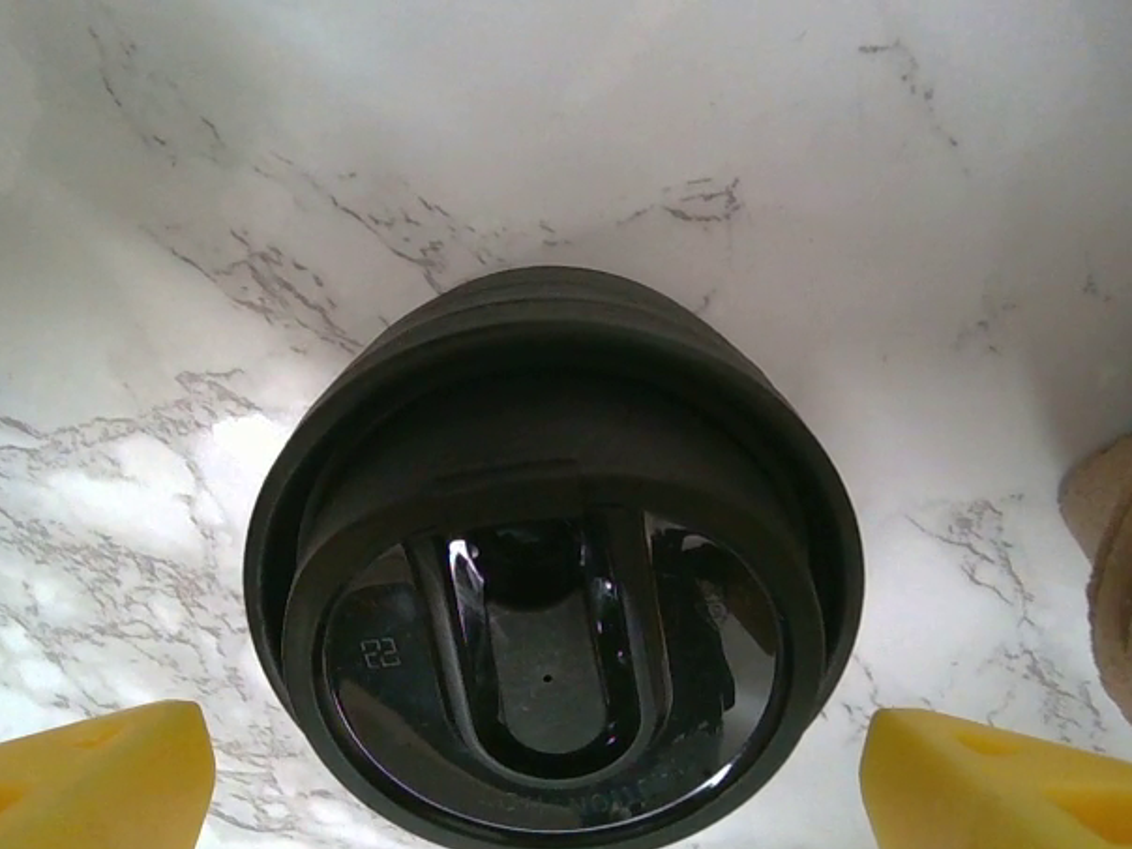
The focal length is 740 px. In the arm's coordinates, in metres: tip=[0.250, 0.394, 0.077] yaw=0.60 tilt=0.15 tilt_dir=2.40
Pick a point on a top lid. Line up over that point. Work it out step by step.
Top lid: at (551, 656)
Where the gripper would land: (537, 726)
Gap right in the image ≈ 0.002 m
Gap up in the image ≈ 0.011 m
Image right, in the arm's axes = (cos(yaw), sin(yaw)) = (cos(0.60), sin(0.60)) = (0.825, 0.565)
Image up, in the arm's axes = (-sin(yaw), cos(yaw)) = (-0.565, 0.825)
Move = gap right × image right + gap up × image up = 0.002 × (0.825, 0.565) + 0.011 × (-0.565, 0.825) = (-0.005, 0.010) m
New position = tip + move = (0.250, 0.394) + (-0.005, 0.010) = (0.245, 0.404) m
Length of the move = √((-0.005)² + 0.010²) = 0.011 m
Lined up to begin with (within 0.02 m)? 0.011 < 0.02, so yes
